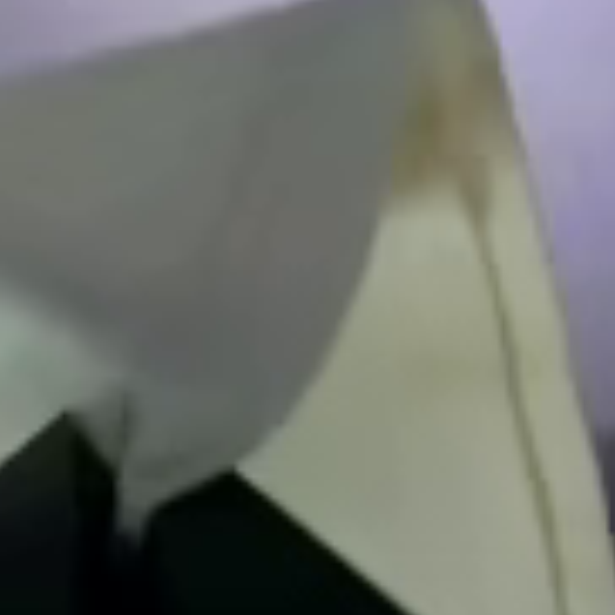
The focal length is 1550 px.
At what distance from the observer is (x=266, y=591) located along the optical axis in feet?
0.393

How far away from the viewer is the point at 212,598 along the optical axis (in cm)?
11.8

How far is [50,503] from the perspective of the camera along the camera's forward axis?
135 mm

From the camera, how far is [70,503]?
13.6cm

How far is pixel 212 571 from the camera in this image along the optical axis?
0.405 ft

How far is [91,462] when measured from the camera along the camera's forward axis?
148 millimetres
